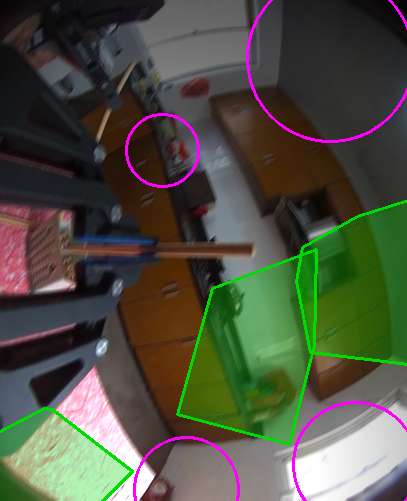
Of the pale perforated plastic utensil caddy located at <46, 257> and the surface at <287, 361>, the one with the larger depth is the surface at <287, 361>.
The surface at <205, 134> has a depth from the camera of 2.2m.
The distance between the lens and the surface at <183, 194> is 1.9m.
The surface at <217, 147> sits 2.2m from the camera.
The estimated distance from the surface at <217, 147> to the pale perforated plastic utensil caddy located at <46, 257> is 2.3m.
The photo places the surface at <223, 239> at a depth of 2.0m.
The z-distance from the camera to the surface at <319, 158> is 1.6m.
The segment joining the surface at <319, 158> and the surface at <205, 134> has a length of 1.5m.
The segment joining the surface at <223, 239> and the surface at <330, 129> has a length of 2.0m.
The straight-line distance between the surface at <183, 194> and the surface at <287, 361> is 2.1m.
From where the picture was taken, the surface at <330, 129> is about 1.6m away.
